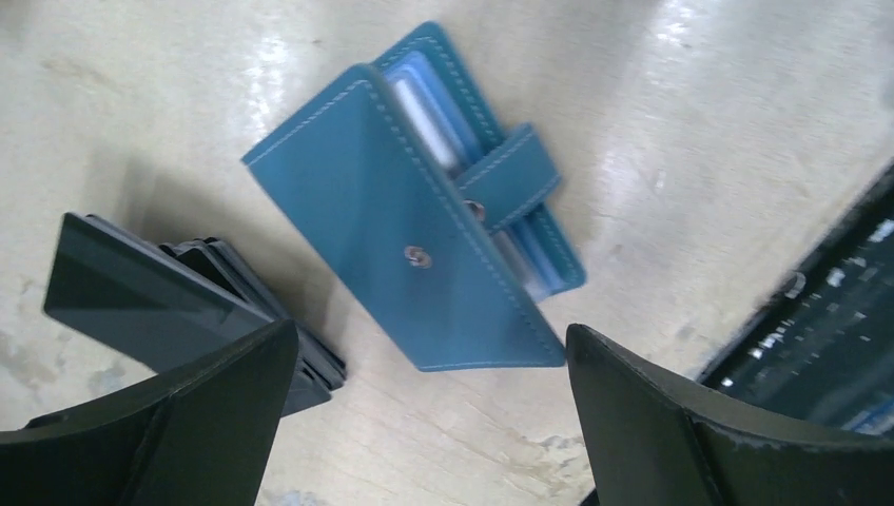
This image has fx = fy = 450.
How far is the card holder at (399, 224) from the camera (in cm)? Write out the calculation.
Actual span ≈ 9.9 cm
Edges: (333, 82), (563, 352)
Apparent span = √((563 − 333)² + (352 − 82)²) = 355 px
Depth = focal length × actual span ÷ apparent span = 450 × 9.9 ÷ 355 = 12.5 cm
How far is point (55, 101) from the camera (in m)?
0.159
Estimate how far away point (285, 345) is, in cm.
13.6
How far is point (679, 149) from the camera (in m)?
0.148
